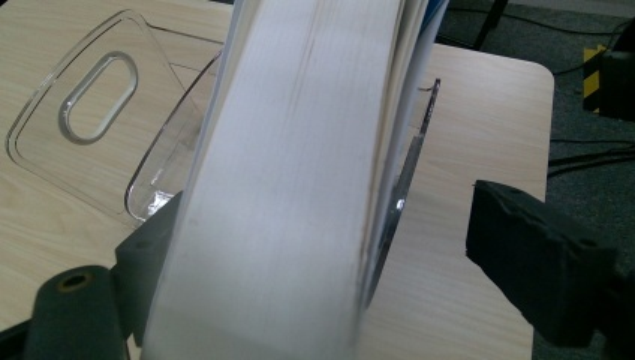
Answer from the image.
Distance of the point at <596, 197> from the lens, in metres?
Somewhere near 1.020 m.

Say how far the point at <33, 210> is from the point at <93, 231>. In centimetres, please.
Approximately 8.0 cm.

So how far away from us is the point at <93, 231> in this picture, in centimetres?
32.4 cm from the camera.

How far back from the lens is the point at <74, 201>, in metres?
The point at <74, 201> sits about 0.341 m away.

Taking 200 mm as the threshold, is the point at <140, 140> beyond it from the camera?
yep

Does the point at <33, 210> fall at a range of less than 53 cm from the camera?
yep

